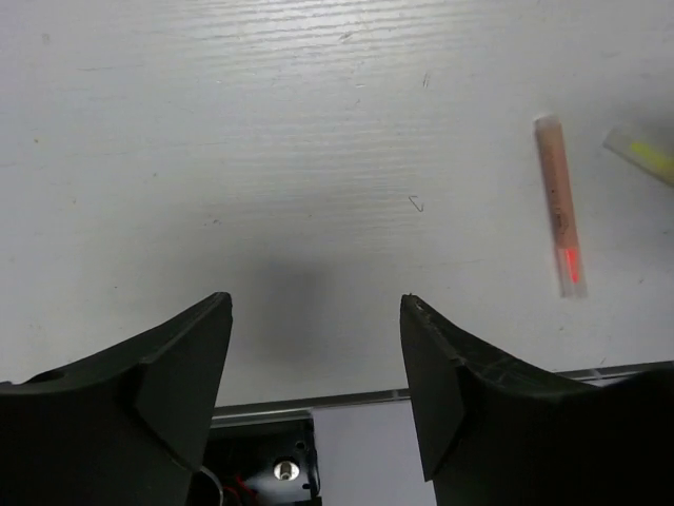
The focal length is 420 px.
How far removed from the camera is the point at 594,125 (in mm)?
237

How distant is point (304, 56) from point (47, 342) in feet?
0.789

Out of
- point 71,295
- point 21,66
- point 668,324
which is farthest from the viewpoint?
point 668,324

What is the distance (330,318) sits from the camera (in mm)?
271

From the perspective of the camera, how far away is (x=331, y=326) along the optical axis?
0.273 meters

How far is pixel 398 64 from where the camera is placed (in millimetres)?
221

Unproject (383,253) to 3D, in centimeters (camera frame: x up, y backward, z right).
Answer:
(0.2, -25.8, 3.4)

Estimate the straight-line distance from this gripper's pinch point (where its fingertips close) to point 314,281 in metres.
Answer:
0.112

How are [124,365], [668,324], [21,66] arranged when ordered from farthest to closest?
1. [668,324]
2. [21,66]
3. [124,365]

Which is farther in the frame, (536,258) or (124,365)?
(536,258)

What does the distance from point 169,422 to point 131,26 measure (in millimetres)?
202

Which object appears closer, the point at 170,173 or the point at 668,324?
the point at 170,173

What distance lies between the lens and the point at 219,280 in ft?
0.848

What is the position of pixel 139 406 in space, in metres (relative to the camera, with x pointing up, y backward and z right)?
(-0.029, -0.081, -0.037)

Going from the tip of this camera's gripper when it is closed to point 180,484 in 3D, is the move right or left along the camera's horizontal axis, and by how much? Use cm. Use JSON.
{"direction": "left", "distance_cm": 3.2}

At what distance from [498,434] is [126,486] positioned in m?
0.069

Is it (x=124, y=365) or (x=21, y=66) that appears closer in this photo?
(x=124, y=365)

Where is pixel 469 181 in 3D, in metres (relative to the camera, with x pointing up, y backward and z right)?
(0.045, -0.245, 0.083)

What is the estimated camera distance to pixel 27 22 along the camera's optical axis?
8.06 inches

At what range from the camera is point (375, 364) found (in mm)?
286

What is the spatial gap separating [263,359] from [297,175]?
0.415ft

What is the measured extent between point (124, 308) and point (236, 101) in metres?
0.146

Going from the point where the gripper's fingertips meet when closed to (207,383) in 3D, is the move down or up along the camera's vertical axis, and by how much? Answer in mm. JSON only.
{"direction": "down", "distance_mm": 21}

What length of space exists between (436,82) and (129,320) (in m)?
0.235

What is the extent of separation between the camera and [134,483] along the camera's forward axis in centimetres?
8.0

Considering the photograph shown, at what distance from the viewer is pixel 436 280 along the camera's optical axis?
0.266 m

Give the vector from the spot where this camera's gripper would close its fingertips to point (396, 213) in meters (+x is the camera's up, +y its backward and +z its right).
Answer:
(0.043, -0.100, 0.046)
